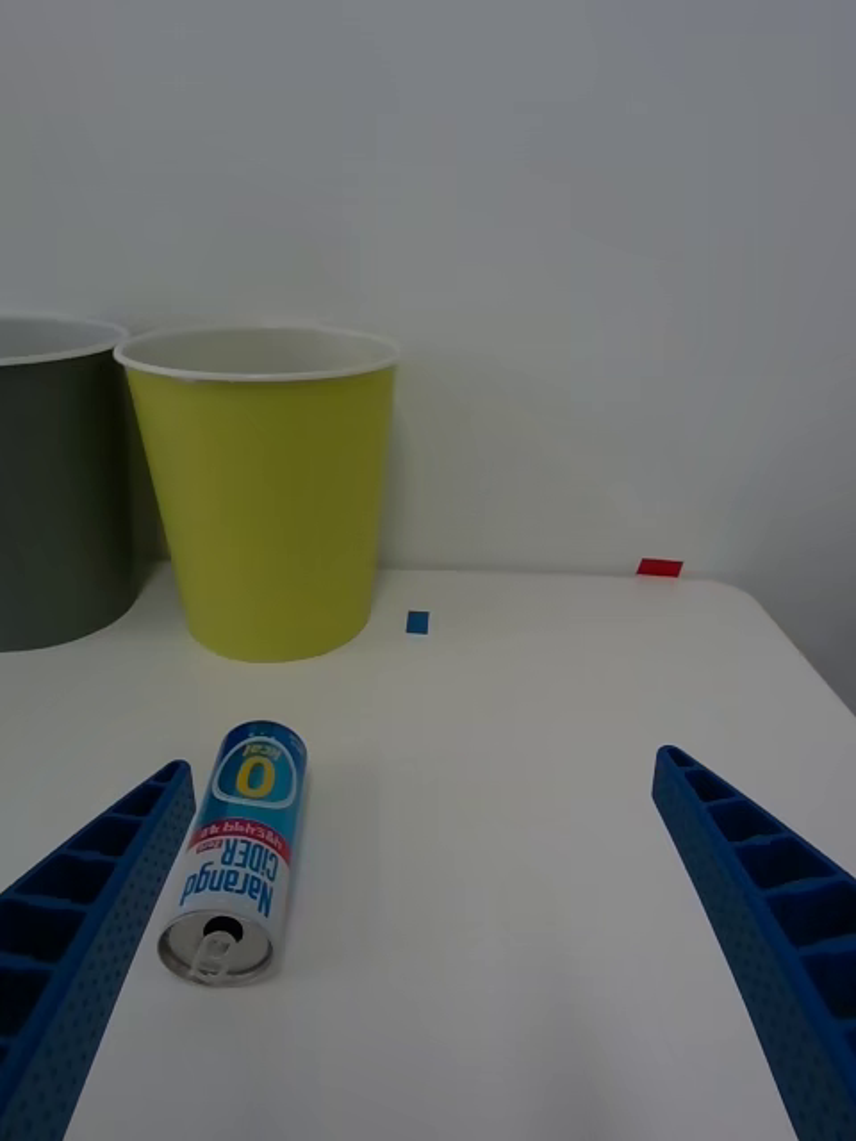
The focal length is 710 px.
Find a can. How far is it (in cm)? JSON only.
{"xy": [232, 858], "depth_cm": 32.6}
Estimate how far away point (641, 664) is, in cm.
58.0
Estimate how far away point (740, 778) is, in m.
0.462
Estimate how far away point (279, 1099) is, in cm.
28.2
